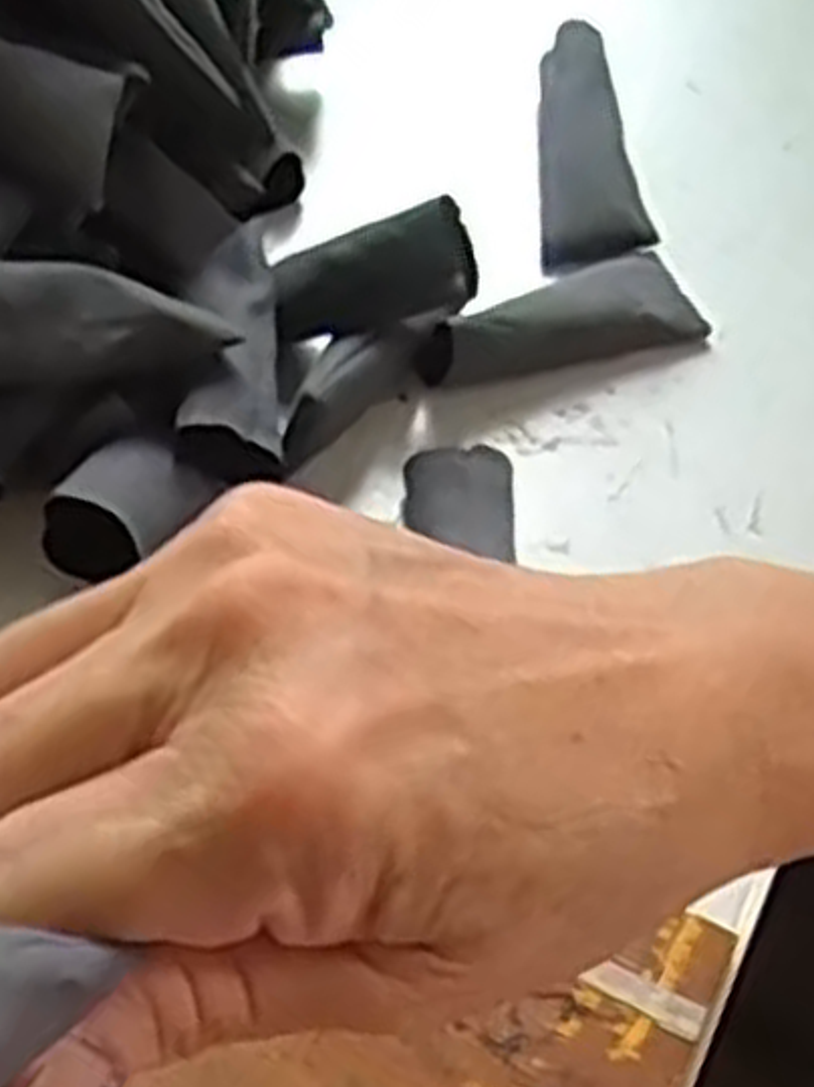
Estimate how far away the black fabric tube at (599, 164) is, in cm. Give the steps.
Endpoints: (562, 23), (626, 256)
Physical span ≈ 9.3 cm
Span in the image = sqrt((626 - 562)^2 + (256 - 23)^2) = 242 px
Focal length ≈ 1470 px
Depth = focal length * physical span / span in the image = 1470 * 9.3 / 242 = 56.5 cm
